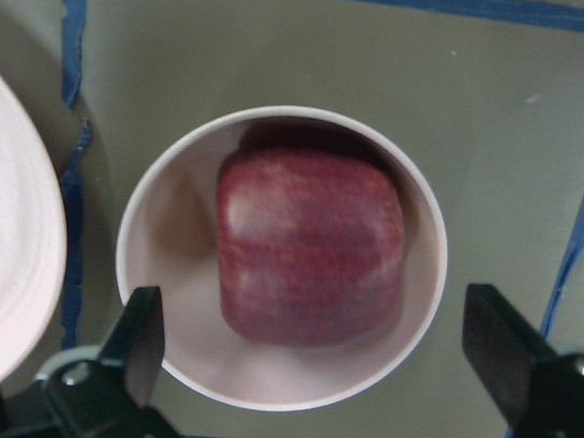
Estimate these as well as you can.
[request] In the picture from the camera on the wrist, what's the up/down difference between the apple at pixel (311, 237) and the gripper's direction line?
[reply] Up 1 centimeter.
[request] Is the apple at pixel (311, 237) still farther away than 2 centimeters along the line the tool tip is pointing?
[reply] Yes.
